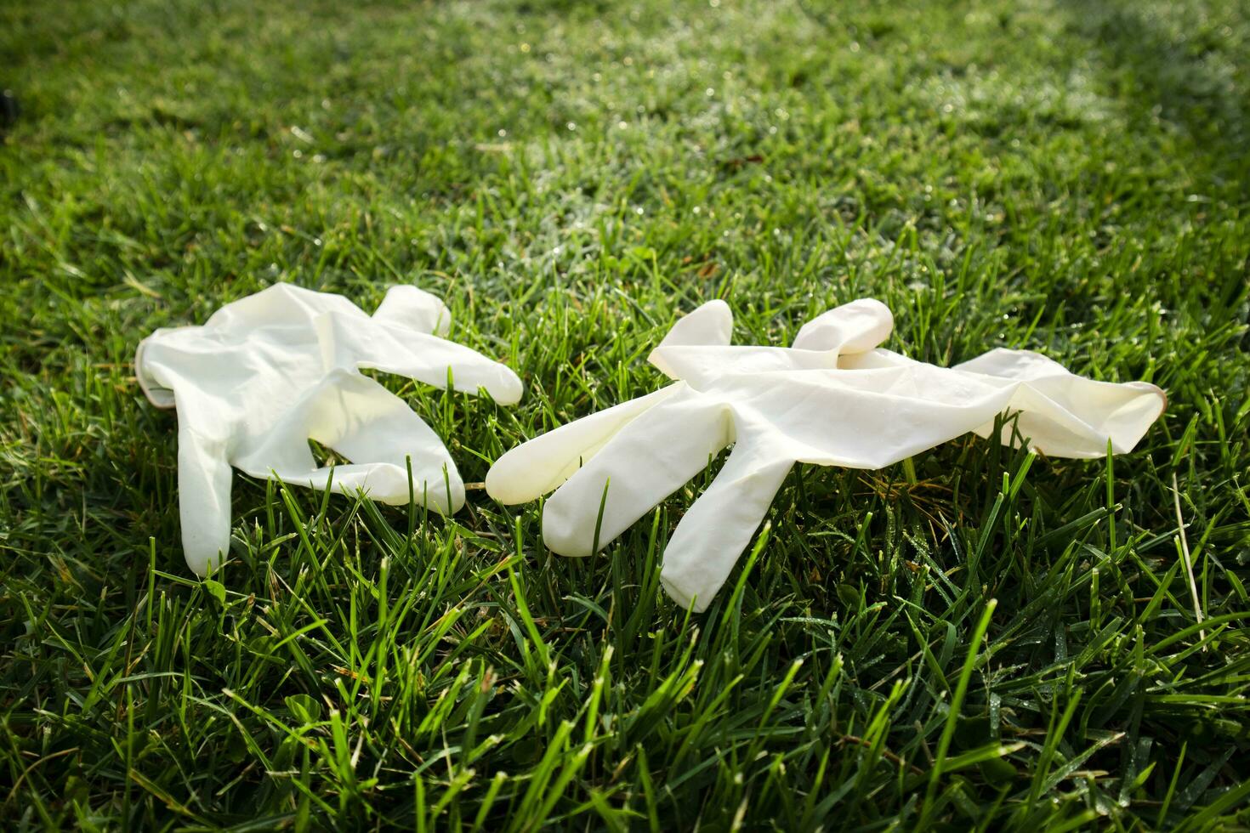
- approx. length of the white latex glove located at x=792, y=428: 225mm
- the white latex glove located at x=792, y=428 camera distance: 340mm
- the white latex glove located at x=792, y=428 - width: 93mm
